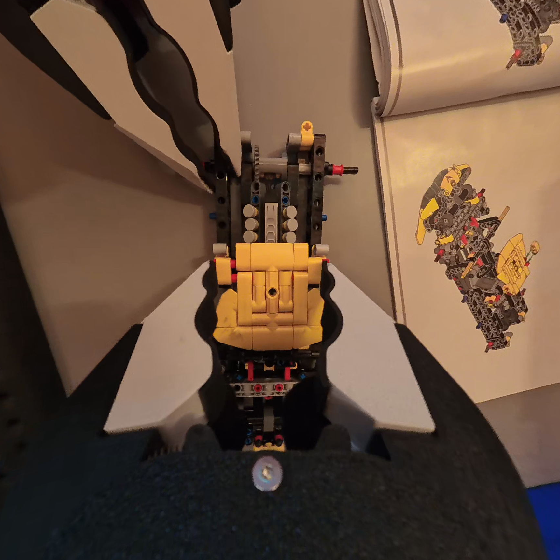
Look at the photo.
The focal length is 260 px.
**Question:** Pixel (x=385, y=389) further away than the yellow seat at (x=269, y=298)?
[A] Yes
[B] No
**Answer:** B

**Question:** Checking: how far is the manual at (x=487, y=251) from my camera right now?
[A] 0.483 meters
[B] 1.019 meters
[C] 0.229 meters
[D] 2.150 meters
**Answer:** C

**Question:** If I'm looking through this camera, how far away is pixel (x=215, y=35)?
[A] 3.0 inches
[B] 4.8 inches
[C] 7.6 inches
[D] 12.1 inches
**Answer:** B

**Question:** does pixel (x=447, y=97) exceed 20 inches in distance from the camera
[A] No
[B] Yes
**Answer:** A

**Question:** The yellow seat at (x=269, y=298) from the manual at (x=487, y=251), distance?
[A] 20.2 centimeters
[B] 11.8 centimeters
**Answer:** A

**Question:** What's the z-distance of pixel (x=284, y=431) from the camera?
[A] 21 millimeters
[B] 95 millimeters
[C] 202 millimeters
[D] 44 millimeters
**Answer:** C

